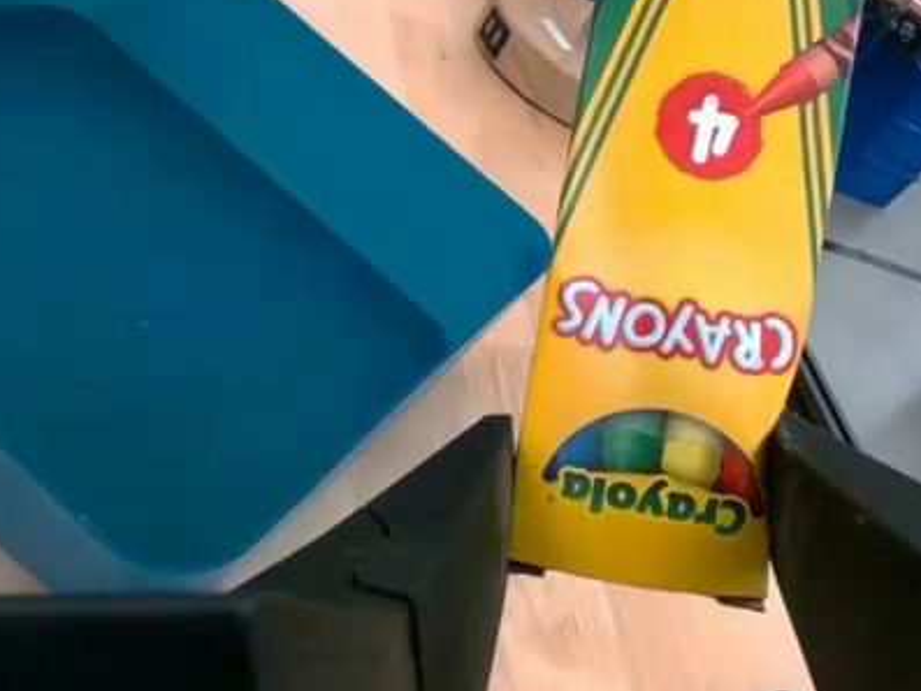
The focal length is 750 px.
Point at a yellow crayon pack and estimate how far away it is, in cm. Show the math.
Pixel: (724, 22)
Edges: (558, 219), (815, 261)
Size in pixels = sqrt((815 - 558)^2 + (261 - 219)^2) = 260 px
Real size ≈ 3.5 cm
Distance = focal length * real size / size in pixels = 750 * 3.5 / 260 = 10.1 cm
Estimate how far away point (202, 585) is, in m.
0.155
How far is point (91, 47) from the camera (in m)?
0.318
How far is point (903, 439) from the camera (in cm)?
215.8
